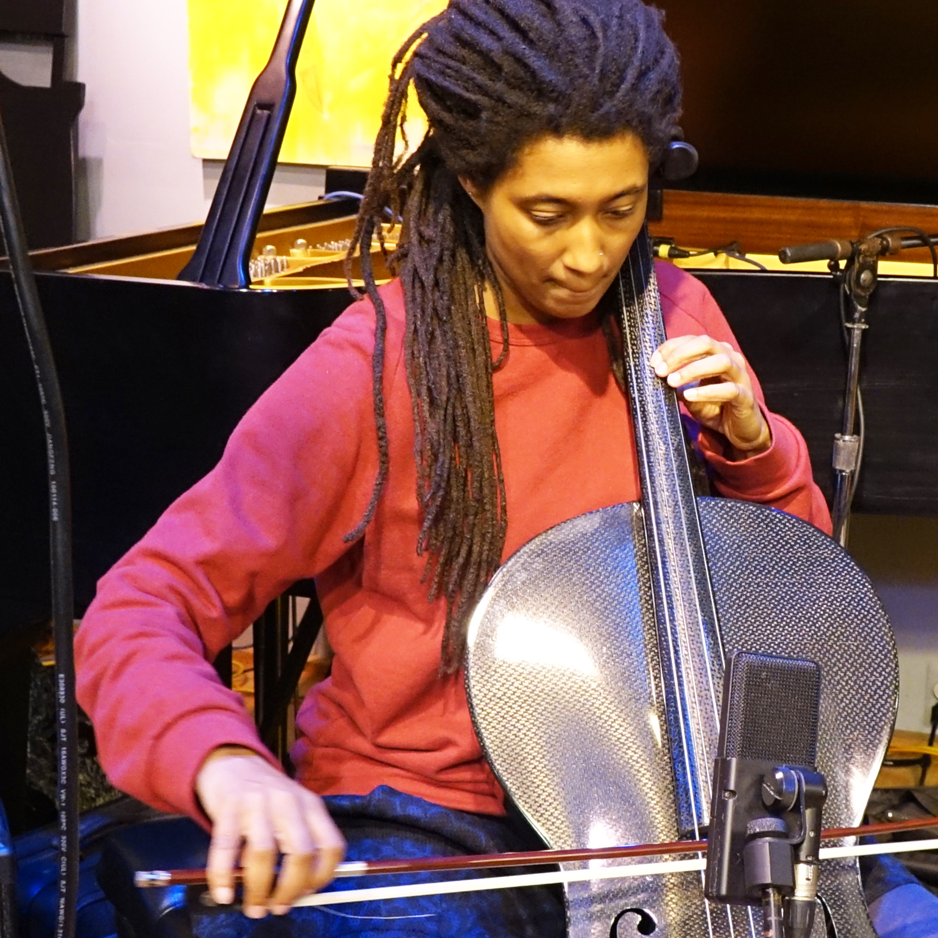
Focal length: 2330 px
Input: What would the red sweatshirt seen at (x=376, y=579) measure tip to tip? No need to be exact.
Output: approximately 65 cm
